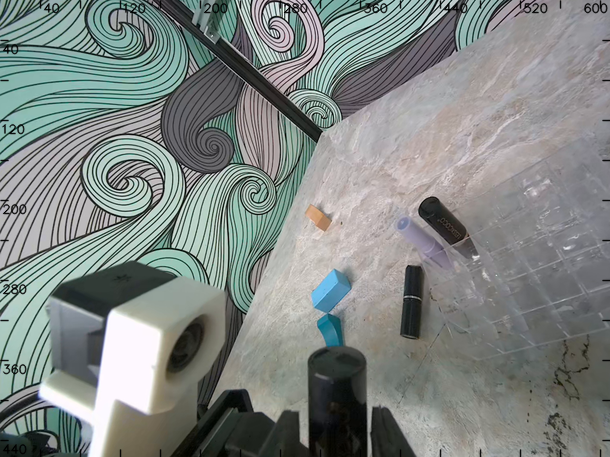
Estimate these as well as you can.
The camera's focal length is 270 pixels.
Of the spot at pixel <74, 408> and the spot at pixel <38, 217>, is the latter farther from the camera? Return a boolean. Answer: true
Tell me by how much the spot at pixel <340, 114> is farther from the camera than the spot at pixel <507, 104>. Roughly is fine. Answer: Just about 40cm.
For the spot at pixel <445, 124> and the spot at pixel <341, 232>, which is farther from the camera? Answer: The spot at pixel <341, 232> is the more distant one.
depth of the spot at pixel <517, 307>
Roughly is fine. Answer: Looks like 21cm.
